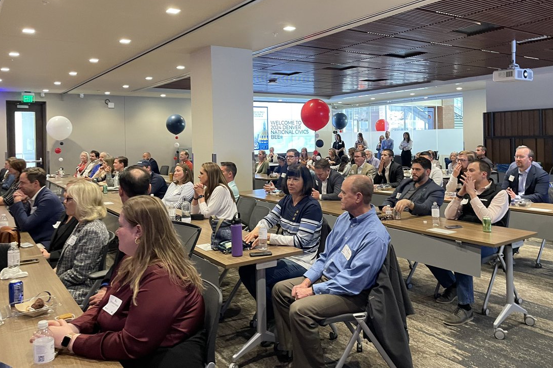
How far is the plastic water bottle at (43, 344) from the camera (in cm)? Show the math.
Endpoints: (41, 320), (46, 363)
Actual size ≈ 16.4 cm
Size in the image = √((46 − 41)² + (363 − 320)²) = 43 px
Focal length ≈ 430 px
Distance from the camera = focal length × actual size ÷ size in the image = 430 × 16.4 ÷ 43 = 164.0 cm
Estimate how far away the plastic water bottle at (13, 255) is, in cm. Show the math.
Endpoints: (13, 242), (13, 267)
Actual size ≈ 16.2 cm
Size in the image = 267 − 242 = 25 px
Distance from the camera = focal length × actual size ÷ size in the image = 430 × 16.2 ÷ 25 = 278.6 cm
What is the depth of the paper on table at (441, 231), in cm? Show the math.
Endpoints: (428, 229), (453, 233)
Actual size ≈ 22.5 cm
Size in the image = √((453 − 428)² + (233 − 229)²) = 25 px
Distance from the camera = focal length × actual size ÷ size in the image = 430 × 22.5 ÷ 25 = 387.0 cm
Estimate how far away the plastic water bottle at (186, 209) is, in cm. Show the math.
Endpoints: (185, 198), (186, 222)
Actual size ≈ 26.5 cm
Size in the image = √((186 − 185)² + (222 − 198)²) = 24 px
Distance from the camera = focal length × actual size ÷ size in the image = 430 × 26.5 ÷ 24 = 474.8 cm
